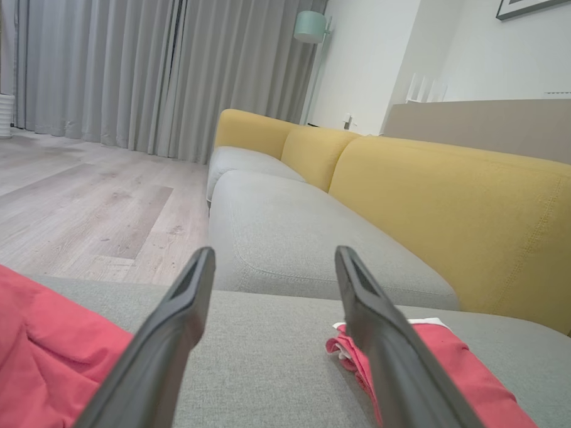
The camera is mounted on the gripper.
The yellow-backed sofa @ (435,199) has a depth from the camera of 0.93 m.
Relative to the camera, point (309,58) is deeper than point (321,220) by 2.53 m.
The real-world distance between the yellow-backed sofa @ (435,199) and the wood floor @ (27,194) is approximately 1.80 m.
Of the wood floor @ (27,194) and point (431,369), the camera is closer to point (431,369).
Along the camera's viewing axis, point (54,56) is 2.86 m out.
When point (45,203) and point (22,290) are compared by camera distance, the farther is point (45,203).
Point (143,211) appears at a camera distance of 1.63 m.
